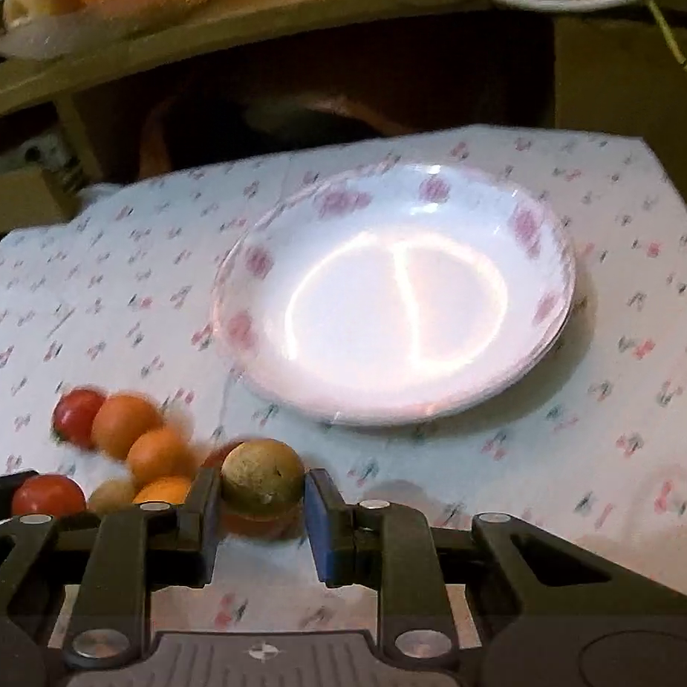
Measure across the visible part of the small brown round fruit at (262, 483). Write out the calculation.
Actual size ≈ 1.9 cm
Endpoints: (262, 440), (262, 519)
Size in pixels = 519 - 440 = 79 px
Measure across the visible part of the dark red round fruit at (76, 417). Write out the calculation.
Actual size ≈ 2.9 cm
Endpoints: (70, 442), (84, 387)
Size in pixels = √((84 - 70)² + (442 - 387)²) = 57 px
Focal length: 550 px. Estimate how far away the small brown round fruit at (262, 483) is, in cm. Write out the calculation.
Distance from the camera = focal length · actual size / size in pixels = 550 · 1.9 / 79 = 13.2 cm
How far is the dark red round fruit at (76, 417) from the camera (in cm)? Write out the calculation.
Distance from the camera = focal length · actual size / size in pixels = 550 · 2.9 / 57 = 28.0 cm
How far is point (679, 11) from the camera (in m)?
0.246
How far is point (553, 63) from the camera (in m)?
0.313
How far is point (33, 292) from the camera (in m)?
0.394
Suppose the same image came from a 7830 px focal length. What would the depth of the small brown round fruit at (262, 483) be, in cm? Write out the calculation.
Distance from the camera = focal length · actual size / size in pixels = 7830 · 1.9 / 79 = 188.3 cm
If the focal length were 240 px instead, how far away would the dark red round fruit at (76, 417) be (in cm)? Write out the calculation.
Distance from the camera = focal length · actual size / size in pixels = 240 · 2.9 / 57 = 12.2 cm
